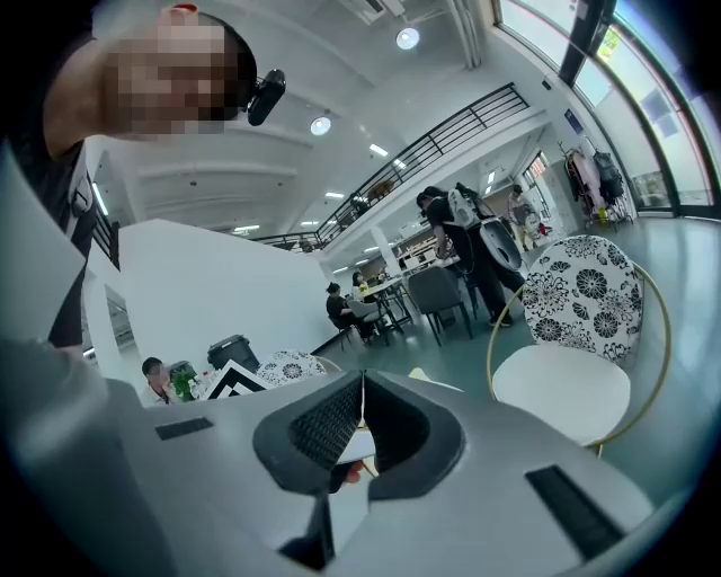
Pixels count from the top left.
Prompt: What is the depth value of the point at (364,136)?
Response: approx. 4.60 m

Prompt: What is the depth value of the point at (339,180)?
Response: approx. 6.33 m

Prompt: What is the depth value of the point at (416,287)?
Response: approx. 1.44 m

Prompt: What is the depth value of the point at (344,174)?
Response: approx. 6.04 m

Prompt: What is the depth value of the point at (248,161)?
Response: approx. 4.16 m

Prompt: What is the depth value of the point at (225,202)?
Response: approx. 4.94 m

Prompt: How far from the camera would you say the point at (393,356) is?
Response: approx. 1.86 m

